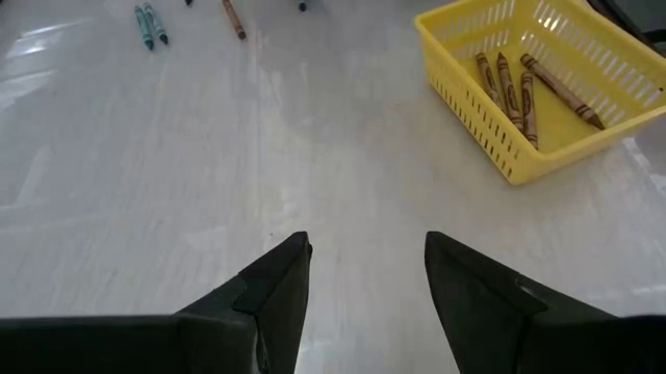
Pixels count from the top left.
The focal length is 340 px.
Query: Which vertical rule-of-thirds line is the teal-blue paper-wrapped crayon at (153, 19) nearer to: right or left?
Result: left
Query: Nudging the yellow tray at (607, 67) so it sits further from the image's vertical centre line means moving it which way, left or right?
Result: right
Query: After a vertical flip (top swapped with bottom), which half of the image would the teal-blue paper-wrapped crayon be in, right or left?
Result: left
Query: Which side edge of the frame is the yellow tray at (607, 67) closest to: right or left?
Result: right
